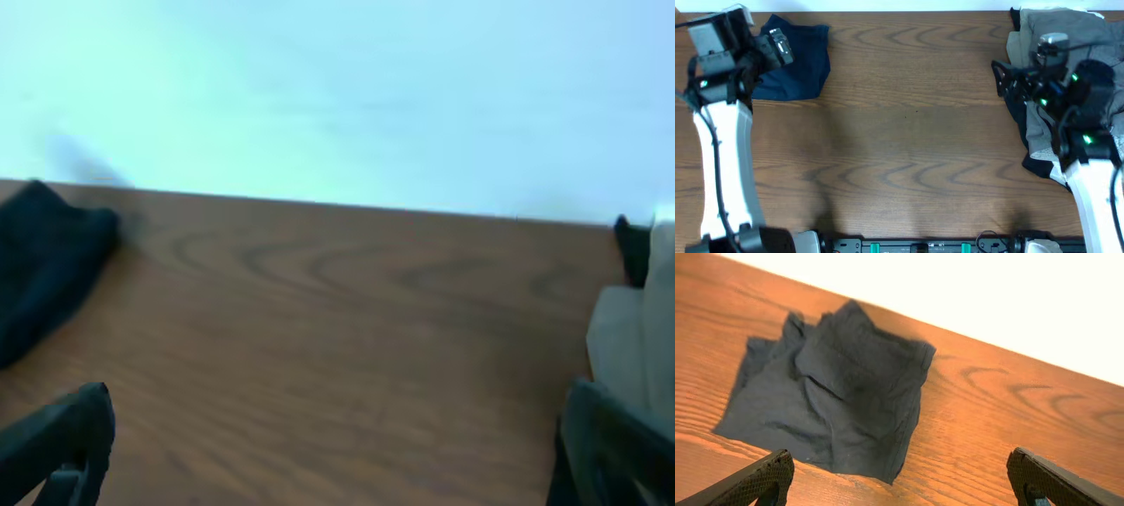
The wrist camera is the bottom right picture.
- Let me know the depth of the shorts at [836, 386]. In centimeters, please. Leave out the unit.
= 36.1
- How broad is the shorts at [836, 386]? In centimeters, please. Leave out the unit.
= 31.7
